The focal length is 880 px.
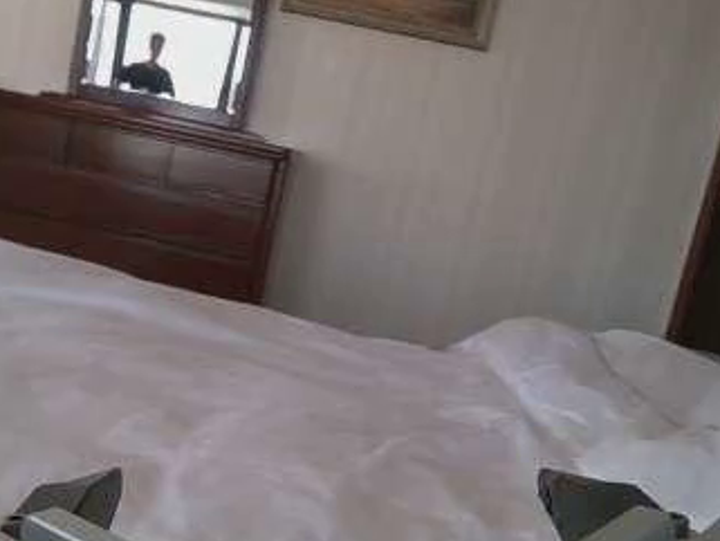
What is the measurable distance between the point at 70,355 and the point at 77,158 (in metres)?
2.156

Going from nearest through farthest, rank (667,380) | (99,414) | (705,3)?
(99,414) → (667,380) → (705,3)

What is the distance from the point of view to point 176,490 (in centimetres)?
69.0

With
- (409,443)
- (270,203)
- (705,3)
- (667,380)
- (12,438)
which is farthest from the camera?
(705,3)

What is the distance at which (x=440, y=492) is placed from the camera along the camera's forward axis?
80.7cm

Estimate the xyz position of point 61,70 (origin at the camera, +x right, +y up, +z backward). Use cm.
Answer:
(-118.1, 79.1, -340.3)

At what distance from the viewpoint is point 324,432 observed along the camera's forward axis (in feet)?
2.869

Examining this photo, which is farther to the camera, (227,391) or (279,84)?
(279,84)

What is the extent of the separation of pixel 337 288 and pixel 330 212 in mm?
306

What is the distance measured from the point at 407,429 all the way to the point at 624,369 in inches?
22.86

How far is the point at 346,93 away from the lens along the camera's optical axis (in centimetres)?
342.8

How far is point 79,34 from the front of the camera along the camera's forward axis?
10.940 feet

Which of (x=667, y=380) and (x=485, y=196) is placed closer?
(x=667, y=380)

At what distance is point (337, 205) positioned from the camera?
348.2cm

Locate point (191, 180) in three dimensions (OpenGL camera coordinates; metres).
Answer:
(-0.577, 0.306, -2.976)

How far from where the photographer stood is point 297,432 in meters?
0.858

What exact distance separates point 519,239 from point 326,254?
758mm

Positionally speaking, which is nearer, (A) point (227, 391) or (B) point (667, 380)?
(A) point (227, 391)

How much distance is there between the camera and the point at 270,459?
30.59 inches

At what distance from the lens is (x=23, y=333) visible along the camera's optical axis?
98.8cm

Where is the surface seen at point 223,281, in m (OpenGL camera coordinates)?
(-0.475, -0.040, -3.015)

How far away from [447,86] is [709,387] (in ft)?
7.341

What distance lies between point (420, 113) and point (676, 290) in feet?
3.984
